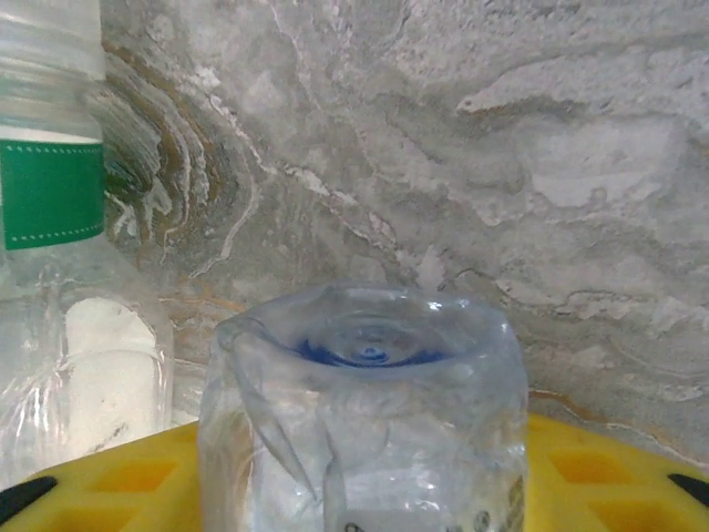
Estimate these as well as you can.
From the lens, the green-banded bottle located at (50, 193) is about 7.6 centimeters away.
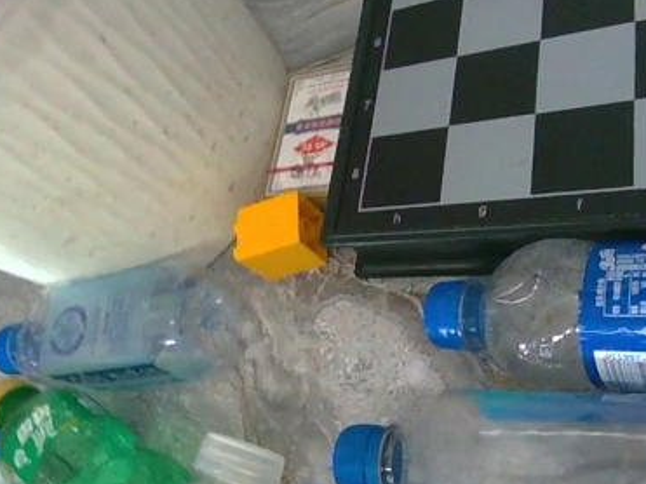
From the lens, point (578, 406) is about 23.3 centimeters away.
